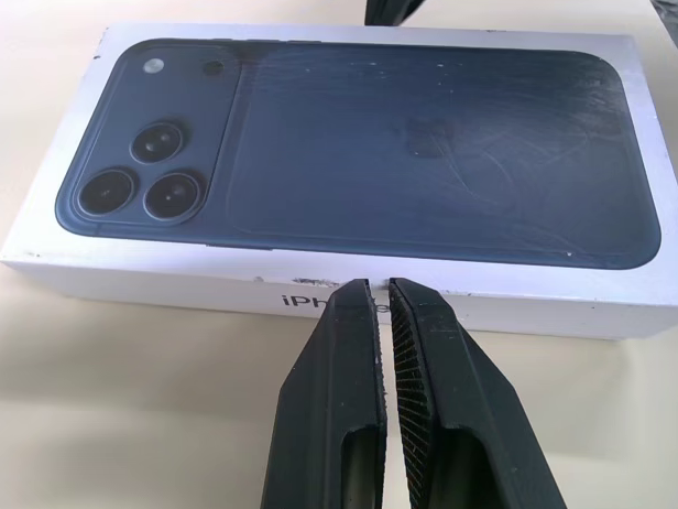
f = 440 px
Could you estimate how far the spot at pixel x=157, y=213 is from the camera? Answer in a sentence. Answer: In camera coordinates, the spot at pixel x=157, y=213 has a depth of 12.2 centimeters.
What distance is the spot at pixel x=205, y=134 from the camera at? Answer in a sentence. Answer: Relative to the camera, the spot at pixel x=205, y=134 sits at a depth of 13.2 centimeters.
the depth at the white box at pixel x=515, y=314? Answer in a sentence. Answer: The distance from the camera to the white box at pixel x=515, y=314 is 11.5 centimeters.
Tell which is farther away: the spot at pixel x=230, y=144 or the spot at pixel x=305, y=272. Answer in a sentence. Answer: Comparing how far the spot at pixel x=230, y=144 and the spot at pixel x=305, y=272 are from the camera, the farther is the spot at pixel x=230, y=144.
